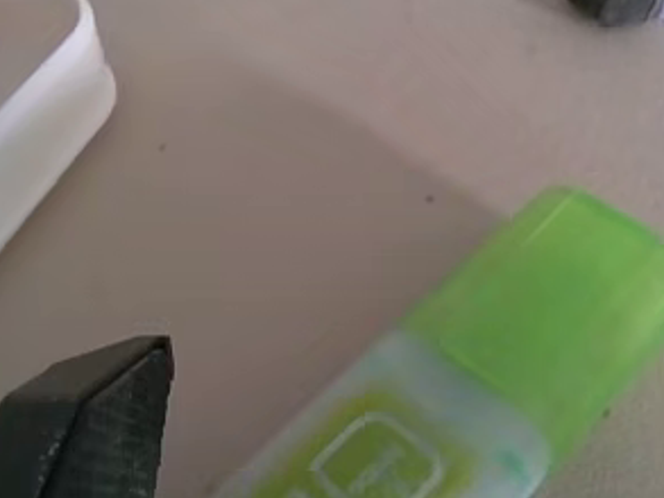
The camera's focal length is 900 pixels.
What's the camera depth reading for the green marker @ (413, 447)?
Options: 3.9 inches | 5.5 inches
3.9 inches
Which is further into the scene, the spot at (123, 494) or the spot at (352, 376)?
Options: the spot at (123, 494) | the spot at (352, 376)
the spot at (352, 376)
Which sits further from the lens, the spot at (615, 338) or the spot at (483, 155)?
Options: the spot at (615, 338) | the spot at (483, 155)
the spot at (483, 155)
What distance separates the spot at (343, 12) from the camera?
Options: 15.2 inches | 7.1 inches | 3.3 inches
7.1 inches
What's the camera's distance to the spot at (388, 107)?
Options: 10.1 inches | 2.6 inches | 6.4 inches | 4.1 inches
6.4 inches
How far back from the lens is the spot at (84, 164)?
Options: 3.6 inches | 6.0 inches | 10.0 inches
6.0 inches
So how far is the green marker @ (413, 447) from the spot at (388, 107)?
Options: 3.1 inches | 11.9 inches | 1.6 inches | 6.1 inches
3.1 inches
